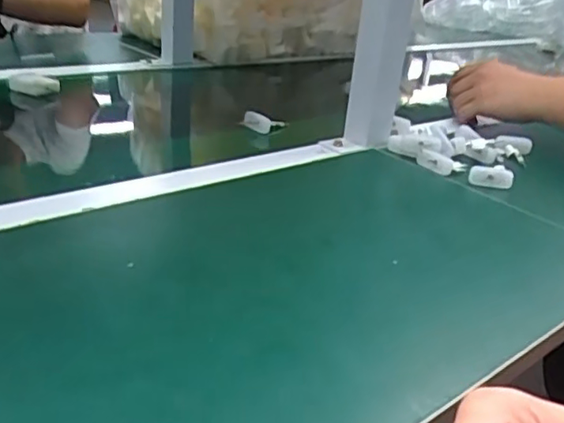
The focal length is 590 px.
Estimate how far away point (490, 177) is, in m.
0.60
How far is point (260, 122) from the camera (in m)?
0.73
